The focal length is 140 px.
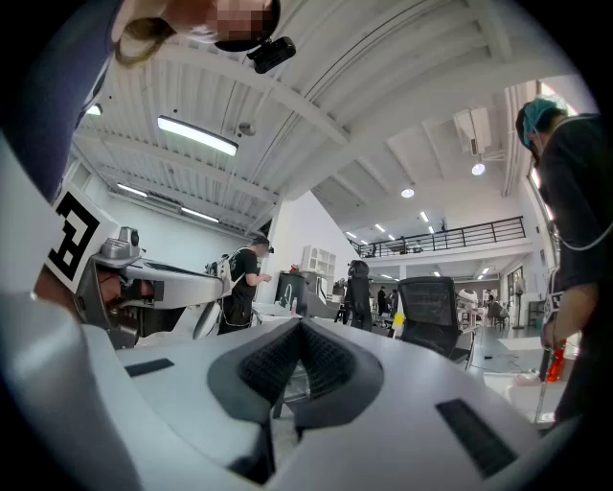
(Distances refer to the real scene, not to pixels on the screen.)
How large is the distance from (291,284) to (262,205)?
87.53 inches

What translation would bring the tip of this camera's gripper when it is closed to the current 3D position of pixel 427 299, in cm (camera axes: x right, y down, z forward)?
(82.4, 28.6, 64.7)

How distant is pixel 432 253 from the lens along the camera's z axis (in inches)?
163.05

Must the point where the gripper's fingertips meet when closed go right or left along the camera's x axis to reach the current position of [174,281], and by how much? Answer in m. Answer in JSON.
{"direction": "left", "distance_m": 0.109}

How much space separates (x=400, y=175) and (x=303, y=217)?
4.775 m

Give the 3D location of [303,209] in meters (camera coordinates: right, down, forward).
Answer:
(-0.023, -1.031, 3.768)

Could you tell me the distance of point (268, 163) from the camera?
206.5cm

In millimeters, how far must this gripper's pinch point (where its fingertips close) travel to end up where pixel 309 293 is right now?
1575

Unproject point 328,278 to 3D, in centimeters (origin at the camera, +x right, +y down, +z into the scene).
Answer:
(62.6, 79.0, 368.9)

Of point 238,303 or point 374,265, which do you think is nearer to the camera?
point 238,303

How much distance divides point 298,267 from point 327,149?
1.633 metres

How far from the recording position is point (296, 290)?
1996mm

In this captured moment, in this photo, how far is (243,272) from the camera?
4.123 ft

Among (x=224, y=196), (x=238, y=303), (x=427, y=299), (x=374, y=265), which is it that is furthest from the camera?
(x=374, y=265)

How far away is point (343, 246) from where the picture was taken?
4370 mm

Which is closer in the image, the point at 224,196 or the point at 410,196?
the point at 224,196

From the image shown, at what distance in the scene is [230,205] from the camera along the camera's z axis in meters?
3.610

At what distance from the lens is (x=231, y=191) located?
9.685 feet

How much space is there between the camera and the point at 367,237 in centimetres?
699.4

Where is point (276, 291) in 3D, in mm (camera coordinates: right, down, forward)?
(-435, 673, 2205)

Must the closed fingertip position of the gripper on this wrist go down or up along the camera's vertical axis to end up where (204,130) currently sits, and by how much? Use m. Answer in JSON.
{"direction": "up", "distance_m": 1.374}

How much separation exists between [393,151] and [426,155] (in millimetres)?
1305

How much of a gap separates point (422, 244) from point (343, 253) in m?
3.474

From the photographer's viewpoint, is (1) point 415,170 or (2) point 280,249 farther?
(1) point 415,170

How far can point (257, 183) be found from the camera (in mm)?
2604

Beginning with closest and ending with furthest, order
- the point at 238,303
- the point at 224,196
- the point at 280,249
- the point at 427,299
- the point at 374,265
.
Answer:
the point at 427,299 → the point at 238,303 → the point at 280,249 → the point at 224,196 → the point at 374,265

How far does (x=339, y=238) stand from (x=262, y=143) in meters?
3.312
